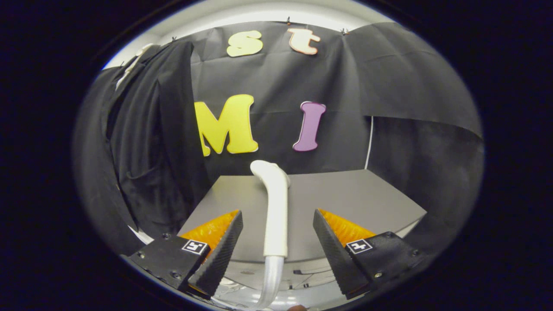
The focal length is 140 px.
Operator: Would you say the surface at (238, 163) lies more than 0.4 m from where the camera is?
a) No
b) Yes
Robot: b)
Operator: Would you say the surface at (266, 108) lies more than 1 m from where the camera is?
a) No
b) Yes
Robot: a)
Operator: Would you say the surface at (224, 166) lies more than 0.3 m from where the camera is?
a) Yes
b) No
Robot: a)
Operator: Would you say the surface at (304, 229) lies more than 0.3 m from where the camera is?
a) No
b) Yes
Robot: a)
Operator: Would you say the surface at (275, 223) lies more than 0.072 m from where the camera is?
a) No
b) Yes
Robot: b)
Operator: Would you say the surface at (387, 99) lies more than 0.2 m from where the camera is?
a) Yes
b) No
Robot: a)
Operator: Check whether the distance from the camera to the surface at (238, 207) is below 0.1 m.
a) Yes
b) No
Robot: b)
